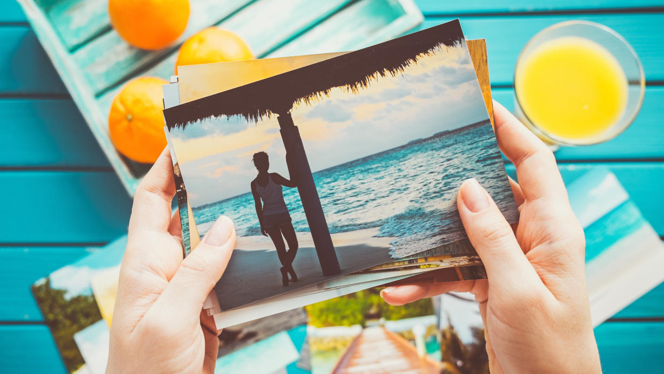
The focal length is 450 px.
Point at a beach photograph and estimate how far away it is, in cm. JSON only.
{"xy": [339, 162], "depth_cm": 24.2}
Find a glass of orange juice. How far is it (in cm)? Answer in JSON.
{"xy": [578, 83], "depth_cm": 31.3}
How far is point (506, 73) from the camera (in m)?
0.347
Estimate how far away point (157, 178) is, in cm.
26.2
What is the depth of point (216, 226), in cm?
23.4
